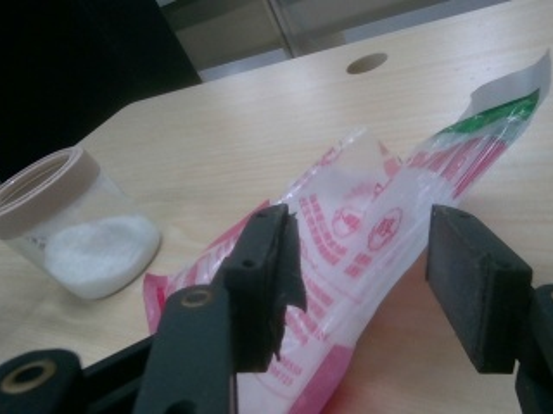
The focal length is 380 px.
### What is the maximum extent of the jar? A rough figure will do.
0.11 m.

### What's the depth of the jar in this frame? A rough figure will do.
0.24 m.

